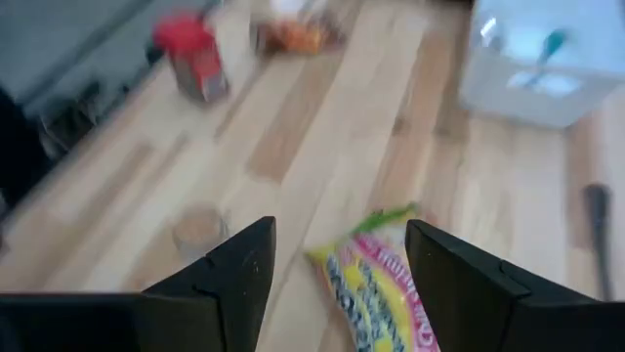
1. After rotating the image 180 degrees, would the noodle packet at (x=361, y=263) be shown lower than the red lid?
No.
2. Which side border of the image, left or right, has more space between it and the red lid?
Right.
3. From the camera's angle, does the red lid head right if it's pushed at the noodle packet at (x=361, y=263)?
Yes.
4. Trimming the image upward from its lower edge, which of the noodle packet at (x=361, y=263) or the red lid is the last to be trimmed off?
The red lid.
